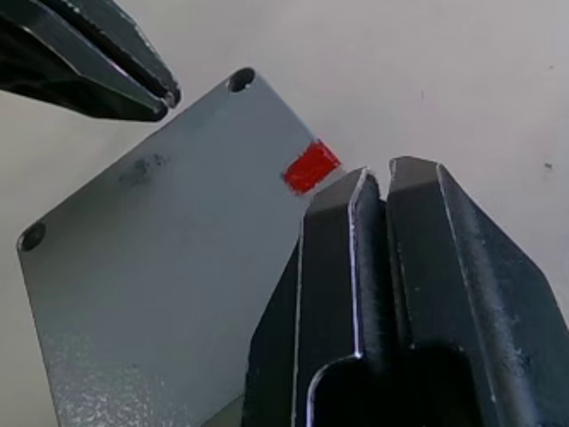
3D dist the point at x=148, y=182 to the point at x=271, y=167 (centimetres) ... 3
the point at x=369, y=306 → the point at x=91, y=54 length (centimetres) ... 10
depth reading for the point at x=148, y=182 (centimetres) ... 14
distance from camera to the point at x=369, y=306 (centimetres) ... 7
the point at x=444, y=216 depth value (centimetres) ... 7
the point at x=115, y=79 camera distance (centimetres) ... 14
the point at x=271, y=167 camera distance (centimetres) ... 13
